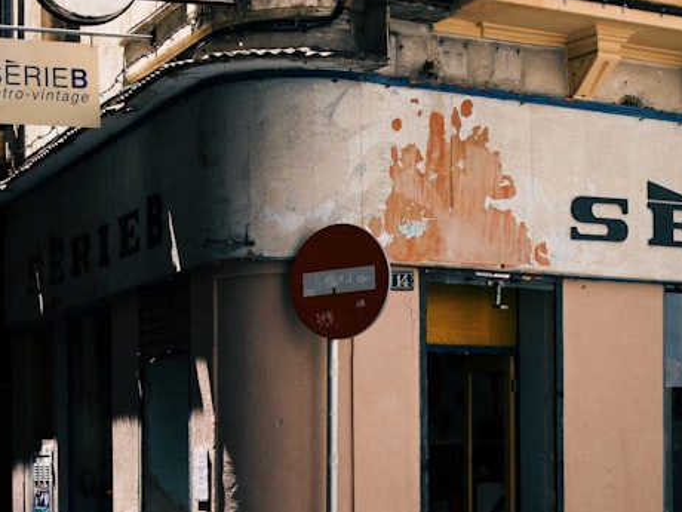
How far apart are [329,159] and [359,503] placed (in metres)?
2.19

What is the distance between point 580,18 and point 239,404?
133 inches

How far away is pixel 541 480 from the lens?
1047 centimetres

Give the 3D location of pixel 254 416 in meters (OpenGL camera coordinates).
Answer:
(-0.55, -1.02, -9.72)

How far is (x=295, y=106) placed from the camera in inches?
387

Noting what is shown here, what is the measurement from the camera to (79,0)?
33.6 feet

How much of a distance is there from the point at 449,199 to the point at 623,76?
1.81m

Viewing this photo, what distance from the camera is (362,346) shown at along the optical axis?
9.74m

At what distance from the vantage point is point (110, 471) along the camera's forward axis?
12.8 meters

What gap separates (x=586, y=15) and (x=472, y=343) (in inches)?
90.6

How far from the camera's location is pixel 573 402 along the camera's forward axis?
1047 cm

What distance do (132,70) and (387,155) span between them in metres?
2.65

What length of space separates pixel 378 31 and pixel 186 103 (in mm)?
1414

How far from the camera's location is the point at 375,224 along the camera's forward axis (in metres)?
9.88

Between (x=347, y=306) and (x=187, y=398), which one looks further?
(x=187, y=398)

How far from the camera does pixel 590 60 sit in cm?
1058

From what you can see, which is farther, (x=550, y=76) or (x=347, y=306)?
(x=550, y=76)

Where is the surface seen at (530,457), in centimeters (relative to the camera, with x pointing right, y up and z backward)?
(131, -140, -1059)

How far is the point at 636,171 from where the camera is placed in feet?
35.9

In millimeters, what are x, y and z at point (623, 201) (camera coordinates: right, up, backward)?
(1977, 381, -10829)

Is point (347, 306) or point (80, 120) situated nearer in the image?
point (347, 306)
